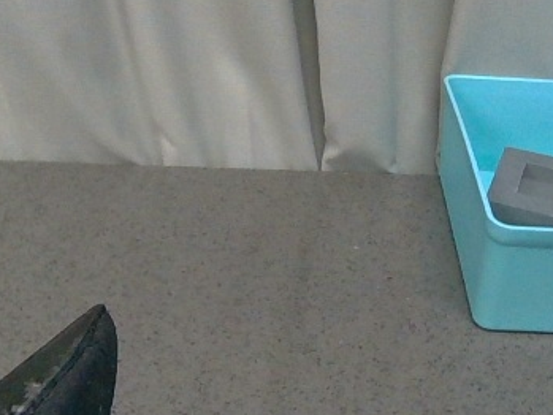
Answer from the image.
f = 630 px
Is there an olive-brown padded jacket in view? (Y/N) N
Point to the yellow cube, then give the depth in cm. I don't see a yellow cube.
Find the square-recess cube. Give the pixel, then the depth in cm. x=552, y=190, 47.9 cm
